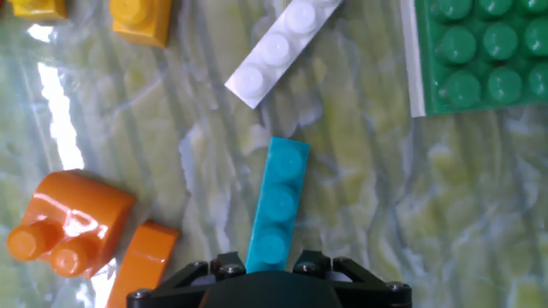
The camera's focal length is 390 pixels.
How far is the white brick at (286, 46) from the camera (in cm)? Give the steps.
Real size ≈ 3.0 cm
Edge pixels: (268, 31), (297, 55)
Size in the image = √((297 - 268)² + (55 - 31)²) = 38 px
Depth = focal length · real size / size in the image = 390 · 3.0 / 38 = 30.8 cm
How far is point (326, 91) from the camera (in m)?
0.341
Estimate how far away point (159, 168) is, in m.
0.335
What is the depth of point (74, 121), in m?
0.329
